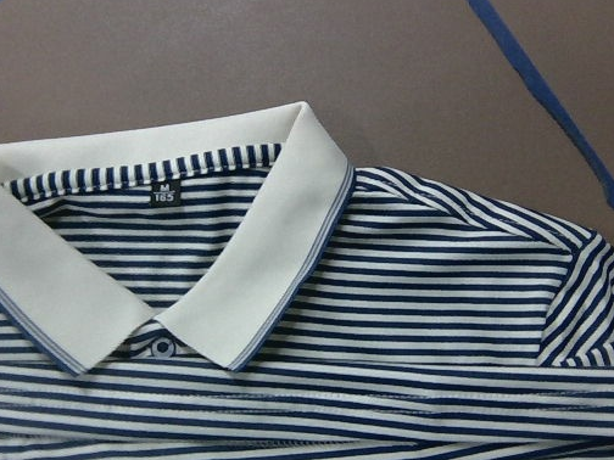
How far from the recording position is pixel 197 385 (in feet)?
0.800

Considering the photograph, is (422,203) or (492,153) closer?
(422,203)

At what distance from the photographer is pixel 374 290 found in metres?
0.257

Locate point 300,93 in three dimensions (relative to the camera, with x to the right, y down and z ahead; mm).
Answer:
(-3, -70, 287)

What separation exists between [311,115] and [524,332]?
0.139 meters

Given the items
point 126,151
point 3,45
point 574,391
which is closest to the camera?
point 574,391

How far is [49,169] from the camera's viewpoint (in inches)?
10.47

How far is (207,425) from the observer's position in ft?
0.782

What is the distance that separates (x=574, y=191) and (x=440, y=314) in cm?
9.6

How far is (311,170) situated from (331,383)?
0.095m

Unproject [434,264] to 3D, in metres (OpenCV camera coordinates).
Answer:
(0.058, 0.016, 0.258)

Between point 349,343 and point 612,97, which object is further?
point 612,97

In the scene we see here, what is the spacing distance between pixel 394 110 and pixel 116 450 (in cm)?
20.4

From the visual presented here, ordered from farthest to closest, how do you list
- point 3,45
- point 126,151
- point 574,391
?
1. point 3,45
2. point 126,151
3. point 574,391

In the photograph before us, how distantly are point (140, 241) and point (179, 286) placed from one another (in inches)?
1.10

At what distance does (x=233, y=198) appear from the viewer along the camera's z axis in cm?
26.2

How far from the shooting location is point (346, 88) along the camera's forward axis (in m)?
0.287

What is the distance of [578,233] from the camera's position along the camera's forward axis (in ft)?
0.845

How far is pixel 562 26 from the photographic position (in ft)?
0.967

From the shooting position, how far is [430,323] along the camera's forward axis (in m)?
0.257

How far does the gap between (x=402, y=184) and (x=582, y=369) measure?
111 millimetres

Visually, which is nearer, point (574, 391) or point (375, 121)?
point (574, 391)

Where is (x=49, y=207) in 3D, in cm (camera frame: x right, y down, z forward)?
(-12.0, -1.0, 26.1)
